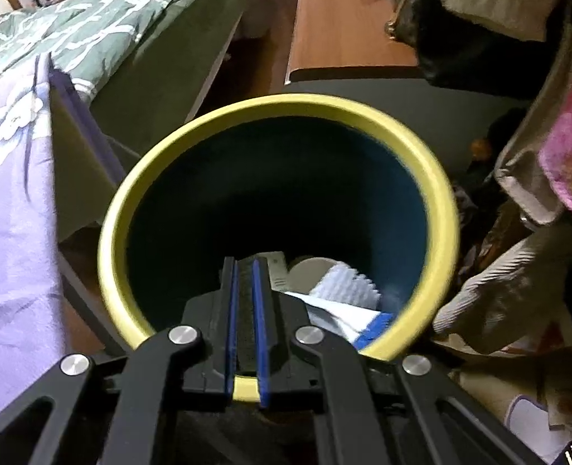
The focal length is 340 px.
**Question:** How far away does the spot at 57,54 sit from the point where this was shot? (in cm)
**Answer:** Its depth is about 81.1 cm.

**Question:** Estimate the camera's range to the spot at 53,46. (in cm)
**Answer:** 90.1 cm.

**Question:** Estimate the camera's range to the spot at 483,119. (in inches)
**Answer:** 20.5 in, roughly.

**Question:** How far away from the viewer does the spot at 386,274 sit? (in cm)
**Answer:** 30.2 cm or so.

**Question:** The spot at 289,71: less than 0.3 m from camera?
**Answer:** No.

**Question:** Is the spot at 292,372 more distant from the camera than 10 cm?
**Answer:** No.

